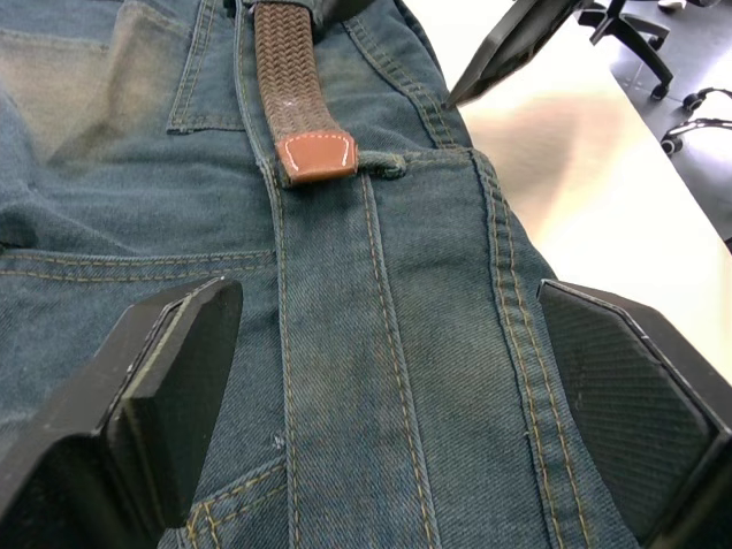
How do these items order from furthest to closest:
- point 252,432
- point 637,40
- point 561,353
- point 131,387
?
point 637,40 > point 252,432 > point 561,353 > point 131,387

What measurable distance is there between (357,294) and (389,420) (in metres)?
0.046

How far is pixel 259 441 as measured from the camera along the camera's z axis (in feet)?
0.437

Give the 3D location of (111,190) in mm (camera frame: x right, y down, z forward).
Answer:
(-101, -33, 179)

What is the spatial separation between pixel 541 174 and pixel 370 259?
0.122 metres

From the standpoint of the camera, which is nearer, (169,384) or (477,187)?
(169,384)

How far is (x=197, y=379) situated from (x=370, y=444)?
7.3 cm

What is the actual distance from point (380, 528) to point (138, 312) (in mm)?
88

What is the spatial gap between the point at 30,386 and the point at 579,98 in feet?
1.015

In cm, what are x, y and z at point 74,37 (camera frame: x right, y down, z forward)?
(-15.4, -12.5, 23.6)

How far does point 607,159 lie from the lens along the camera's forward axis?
0.250 metres

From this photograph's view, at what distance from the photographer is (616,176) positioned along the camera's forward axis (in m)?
0.243

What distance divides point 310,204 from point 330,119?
50 mm

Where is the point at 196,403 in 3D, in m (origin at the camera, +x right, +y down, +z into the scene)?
(-0.027, 0.021, 0.073)

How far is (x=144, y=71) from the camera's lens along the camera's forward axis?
225mm

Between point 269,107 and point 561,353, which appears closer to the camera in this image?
point 561,353

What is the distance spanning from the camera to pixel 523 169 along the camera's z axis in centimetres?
23.3

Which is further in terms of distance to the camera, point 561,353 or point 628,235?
point 628,235

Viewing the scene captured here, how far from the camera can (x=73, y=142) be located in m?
0.194

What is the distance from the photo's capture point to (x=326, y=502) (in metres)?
0.124

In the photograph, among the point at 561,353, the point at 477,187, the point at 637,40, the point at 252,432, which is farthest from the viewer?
the point at 637,40

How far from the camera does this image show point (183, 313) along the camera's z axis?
0.236 feet

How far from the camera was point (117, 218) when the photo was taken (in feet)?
0.550
